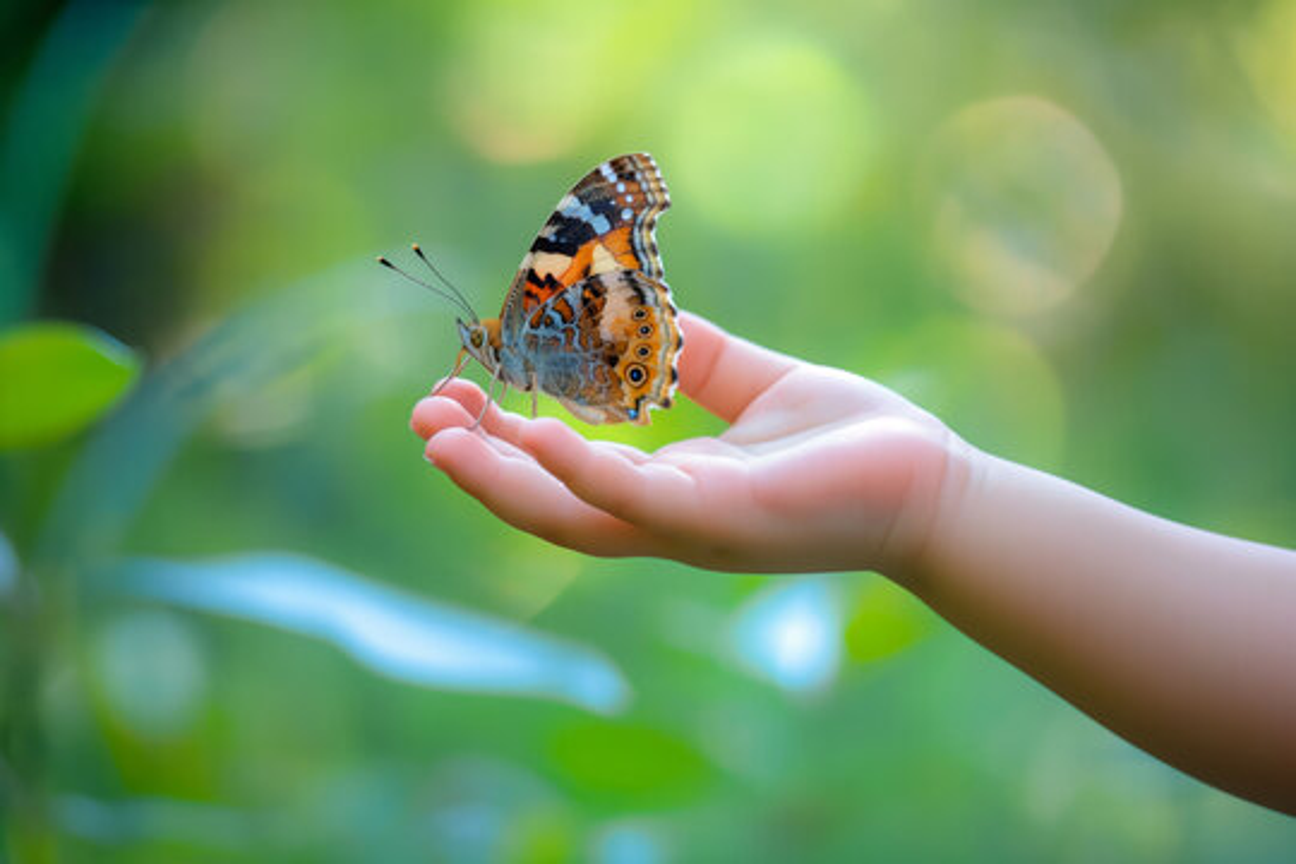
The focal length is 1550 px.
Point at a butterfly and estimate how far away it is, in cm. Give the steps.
Location: (586, 303)
Edge pixels: (534, 414), (639, 154)
Span in pixels = √((639 − 534)² + (414 − 154)²) = 280 px
True span ≈ 5.4 cm
Distance = focal length × true span / span in pixels = 1550 × 5.4 / 280 = 29.9 cm
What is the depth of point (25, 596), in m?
0.282
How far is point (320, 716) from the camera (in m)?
0.429
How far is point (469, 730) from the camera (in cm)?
41.3
